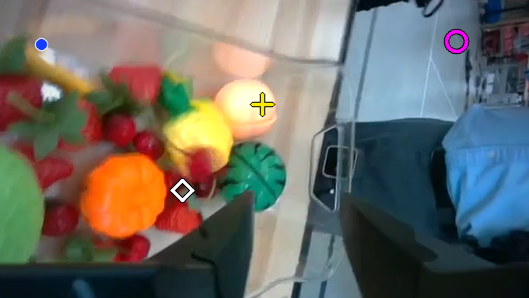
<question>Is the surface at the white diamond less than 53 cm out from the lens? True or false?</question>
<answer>True</answer>
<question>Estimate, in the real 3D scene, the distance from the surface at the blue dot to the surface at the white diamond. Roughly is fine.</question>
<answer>Approx. 12 cm</answer>
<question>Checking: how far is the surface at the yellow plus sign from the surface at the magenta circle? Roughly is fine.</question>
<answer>Approx. 438 cm</answer>
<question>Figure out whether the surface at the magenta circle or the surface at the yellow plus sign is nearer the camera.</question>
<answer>The surface at the yellow plus sign</answer>
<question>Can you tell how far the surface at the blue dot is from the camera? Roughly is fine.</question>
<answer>Approx. 17 cm</answer>
